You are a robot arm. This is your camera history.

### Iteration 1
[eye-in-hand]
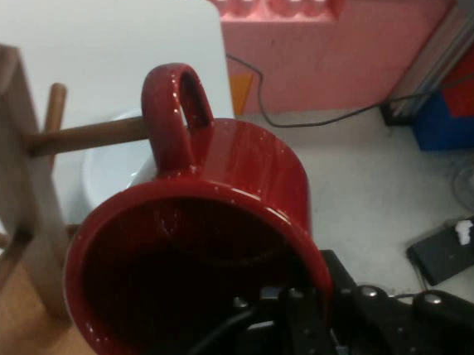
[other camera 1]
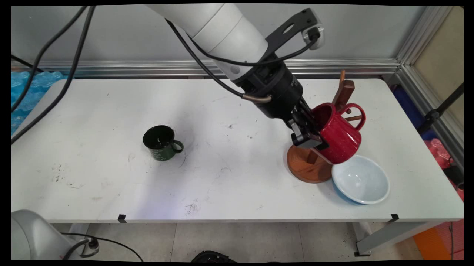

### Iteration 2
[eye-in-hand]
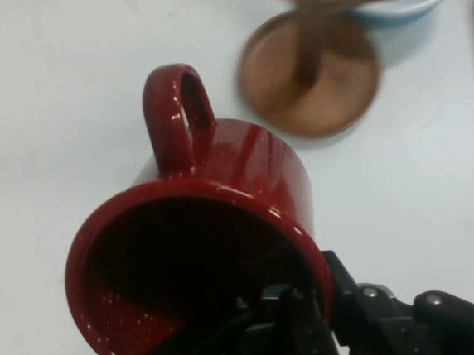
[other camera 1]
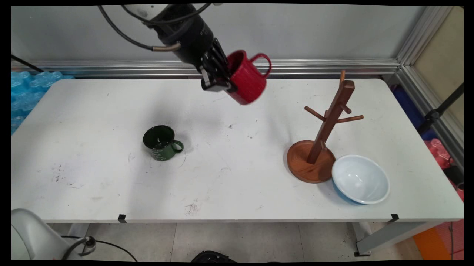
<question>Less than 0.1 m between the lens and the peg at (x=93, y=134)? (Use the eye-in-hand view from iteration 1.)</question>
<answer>no</answer>
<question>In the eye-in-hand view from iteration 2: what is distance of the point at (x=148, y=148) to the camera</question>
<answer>0.528 m or so.</answer>
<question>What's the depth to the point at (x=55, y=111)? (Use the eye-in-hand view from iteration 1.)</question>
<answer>Roughly 0.256 m.</answer>
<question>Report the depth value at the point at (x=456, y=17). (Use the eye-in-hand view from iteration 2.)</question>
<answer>The point at (x=456, y=17) sits about 0.528 m away.</answer>
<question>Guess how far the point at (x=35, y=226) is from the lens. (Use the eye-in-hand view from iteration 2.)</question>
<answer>About 0.519 m.</answer>
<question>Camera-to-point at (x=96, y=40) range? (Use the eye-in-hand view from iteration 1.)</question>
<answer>It's roughly 0.580 m from the lens.</answer>
